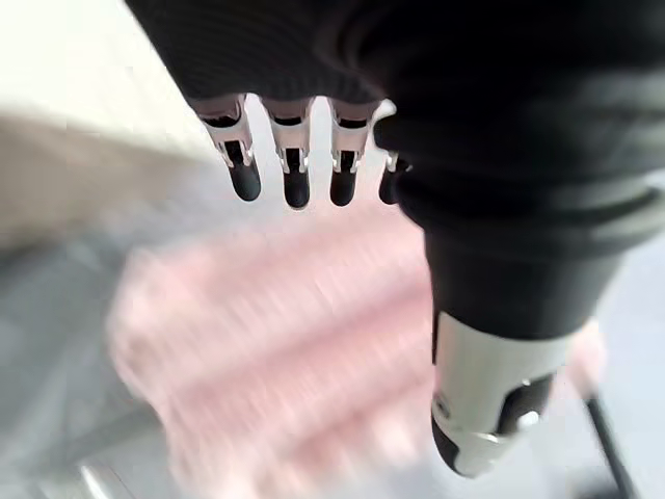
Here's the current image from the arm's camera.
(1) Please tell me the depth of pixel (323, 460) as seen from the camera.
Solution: About 341 mm.
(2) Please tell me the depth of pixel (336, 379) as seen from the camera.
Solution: About 315 mm.
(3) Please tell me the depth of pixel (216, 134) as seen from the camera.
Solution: About 132 mm.
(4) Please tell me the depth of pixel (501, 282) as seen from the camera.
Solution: About 74 mm.
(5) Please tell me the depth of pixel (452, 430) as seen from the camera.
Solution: About 102 mm.
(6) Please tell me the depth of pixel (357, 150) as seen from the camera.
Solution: About 154 mm.
